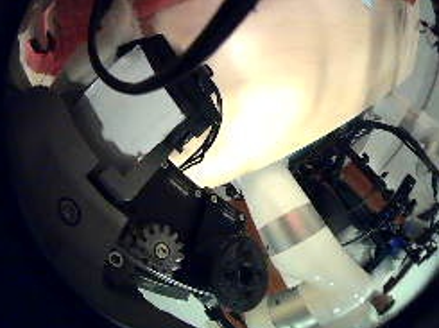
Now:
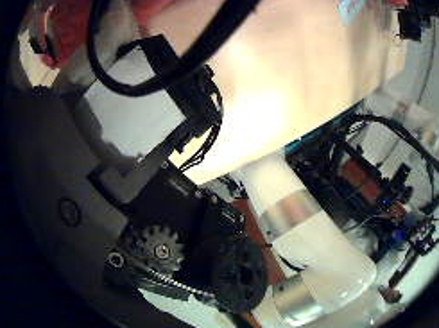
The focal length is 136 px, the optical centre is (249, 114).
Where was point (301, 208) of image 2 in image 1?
[303, 224]
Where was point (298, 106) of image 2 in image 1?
[306, 111]
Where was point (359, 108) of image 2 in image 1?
[367, 115]
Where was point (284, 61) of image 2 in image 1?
[293, 59]
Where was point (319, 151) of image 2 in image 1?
[323, 155]
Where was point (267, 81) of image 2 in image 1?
[273, 82]
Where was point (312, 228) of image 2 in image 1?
[313, 246]
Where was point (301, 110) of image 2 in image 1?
[310, 115]
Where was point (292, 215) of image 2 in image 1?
[294, 232]
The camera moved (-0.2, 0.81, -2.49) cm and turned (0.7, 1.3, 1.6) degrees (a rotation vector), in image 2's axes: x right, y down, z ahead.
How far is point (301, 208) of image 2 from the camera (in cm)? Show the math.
Match in image 1: (303, 224)
Lens distortion: too large to triangulate
Estimated depth: about 15.9 cm
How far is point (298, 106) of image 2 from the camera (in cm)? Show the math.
Match in image 1: (306, 111)
Lens distortion: small
With the camera's turn undone = (306, 111) rotated by (-0.7, -1.3, -1.6) degrees = (302, 111)
Shift in y = 111 - 106 = 5 px, too small to triangulate
Estimated depth: about 19.4 cm
